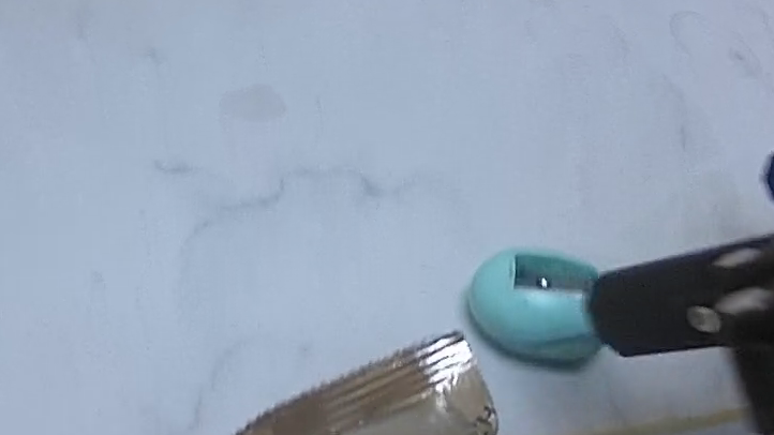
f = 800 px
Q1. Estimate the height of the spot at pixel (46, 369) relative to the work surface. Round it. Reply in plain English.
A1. It's 0.00 m up.

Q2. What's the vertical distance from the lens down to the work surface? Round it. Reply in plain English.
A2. It's 0.18 m up.

